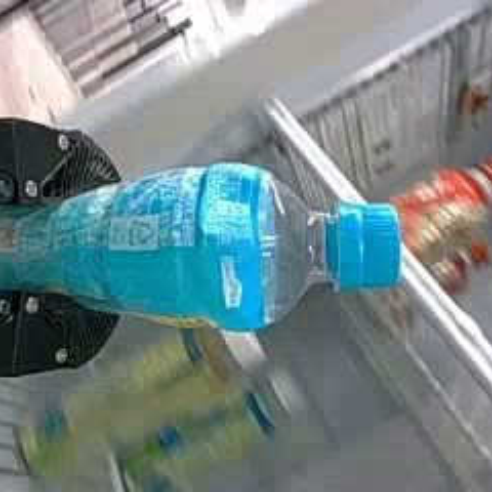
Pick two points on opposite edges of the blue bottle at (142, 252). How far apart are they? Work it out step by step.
True size ≈ 3.7 cm
Edges: (142, 179), (142, 314)
Size in pixels = 314 − 179 = 135 px
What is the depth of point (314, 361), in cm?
58.3
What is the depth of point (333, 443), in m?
0.533
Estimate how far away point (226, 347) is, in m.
0.311
